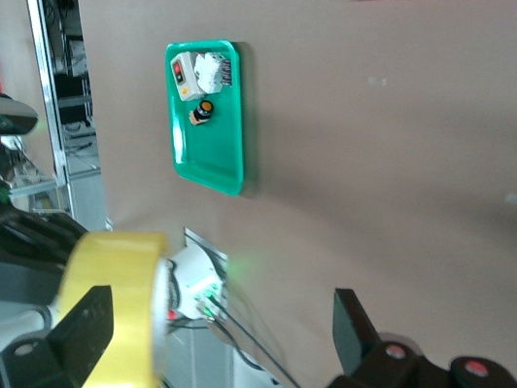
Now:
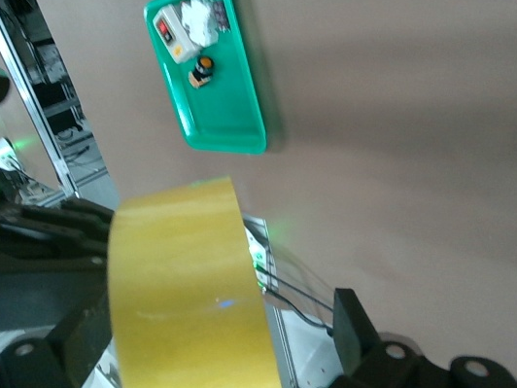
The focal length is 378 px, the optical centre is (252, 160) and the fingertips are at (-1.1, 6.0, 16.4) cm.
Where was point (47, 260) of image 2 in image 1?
[28, 259]
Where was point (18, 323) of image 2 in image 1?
[0, 296]
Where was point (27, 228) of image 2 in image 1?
[22, 232]
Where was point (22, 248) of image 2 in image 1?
[14, 245]
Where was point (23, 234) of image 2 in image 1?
[18, 237]
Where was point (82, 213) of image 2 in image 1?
[61, 227]
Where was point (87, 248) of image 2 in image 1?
[57, 255]
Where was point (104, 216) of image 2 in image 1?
[76, 232]
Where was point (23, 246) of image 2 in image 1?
[16, 244]
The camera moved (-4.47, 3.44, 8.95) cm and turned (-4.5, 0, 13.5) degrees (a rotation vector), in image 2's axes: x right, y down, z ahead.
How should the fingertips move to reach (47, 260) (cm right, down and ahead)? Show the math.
In image 1: (28, 259)
Lens distortion: small, but the point shifts too little to triangulate reliably
Estimated depth ≈ 15.3 cm
Right of the camera = (x - centre x) · depth / focal length = (47 - 252) · 15.3 / 378 = -8.3 cm
Down from the camera = (y - centre y) · depth / focal length = (260 - 160) · 15.3 / 378 = 4.0 cm
Offset = (right, down, depth) - fingertips = (-8.3, 4.0, 15.3) - (-1.1, 6.0, 16.4) = (-7.2, -2.0, -1.1) cm
Between the fingers? no
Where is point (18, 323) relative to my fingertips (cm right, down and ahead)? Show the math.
In image 1: (0, 296)
Lens distortion: small, but the point shifts too little to triangulate reliably
Estimated depth ≈ 14.6 cm
Right of the camera = (x - centre x) · depth / focal length = (18 - 252) · 14.6 / 378 = -9.0 cm
Down from the camera = (y - centre y) · depth / focal length = (323 - 160) · 14.6 / 378 = 6.3 cm
Offset = (right, down, depth) - fingertips = (-9.0, 6.3, 14.6) - (-1.1, 6.0, 16.4) = (-7.9, 0.3, -1.8) cm
Between the fingers? no
